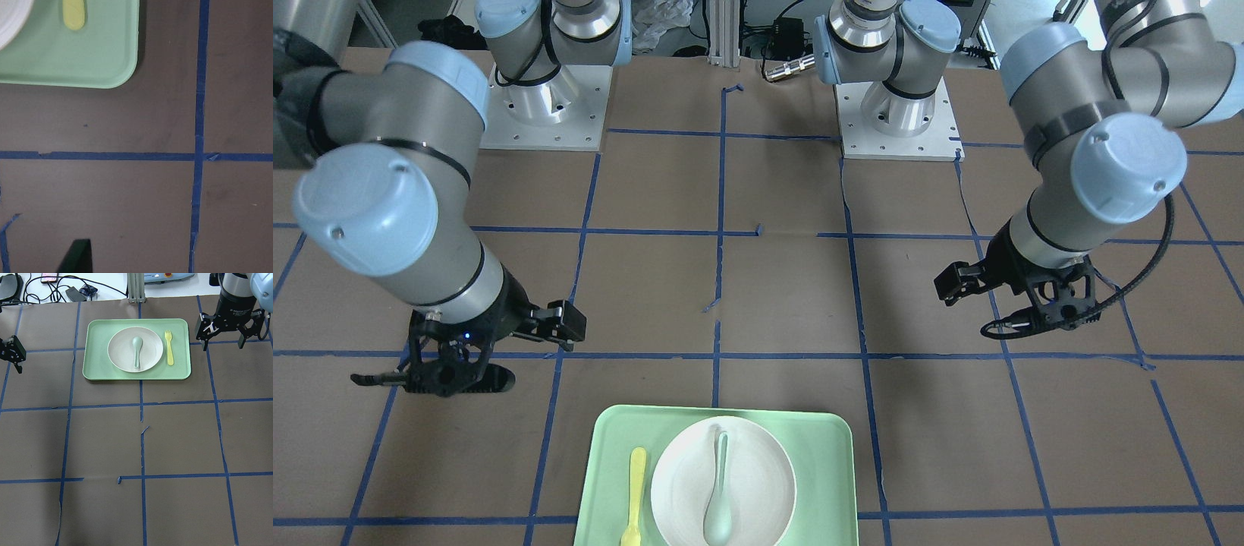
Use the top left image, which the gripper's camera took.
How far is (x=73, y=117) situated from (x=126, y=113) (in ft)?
0.200

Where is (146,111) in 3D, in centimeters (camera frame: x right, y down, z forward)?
(1.1, -2.9, 36.5)

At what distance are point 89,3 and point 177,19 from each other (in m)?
0.093

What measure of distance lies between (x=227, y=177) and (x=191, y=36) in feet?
0.559

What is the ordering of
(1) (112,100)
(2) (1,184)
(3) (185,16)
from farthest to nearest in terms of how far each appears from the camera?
(2) (1,184)
(1) (112,100)
(3) (185,16)

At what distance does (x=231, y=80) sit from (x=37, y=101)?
0.722ft

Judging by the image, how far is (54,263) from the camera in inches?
16.79

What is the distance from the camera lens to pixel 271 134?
0.361 m

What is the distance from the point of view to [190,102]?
14.12 inches

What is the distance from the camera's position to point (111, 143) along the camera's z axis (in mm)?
378

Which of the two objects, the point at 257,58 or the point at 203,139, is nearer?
the point at 257,58

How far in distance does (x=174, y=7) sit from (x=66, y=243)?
12.36 inches

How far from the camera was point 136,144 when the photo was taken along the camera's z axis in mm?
376

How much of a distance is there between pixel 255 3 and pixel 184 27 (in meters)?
0.079

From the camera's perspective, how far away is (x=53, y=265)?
427mm

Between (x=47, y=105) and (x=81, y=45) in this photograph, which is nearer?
(x=81, y=45)

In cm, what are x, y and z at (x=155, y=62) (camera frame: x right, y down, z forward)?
(2.0, -8.2, 35.0)

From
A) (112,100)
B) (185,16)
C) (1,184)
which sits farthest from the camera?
(1,184)

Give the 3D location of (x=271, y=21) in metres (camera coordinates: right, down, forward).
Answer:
(0.144, -0.123, 0.329)

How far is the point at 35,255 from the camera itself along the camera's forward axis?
1.395 ft

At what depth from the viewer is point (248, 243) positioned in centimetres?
40.1

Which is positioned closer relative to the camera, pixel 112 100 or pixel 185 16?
pixel 185 16

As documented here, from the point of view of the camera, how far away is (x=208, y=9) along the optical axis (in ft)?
1.086
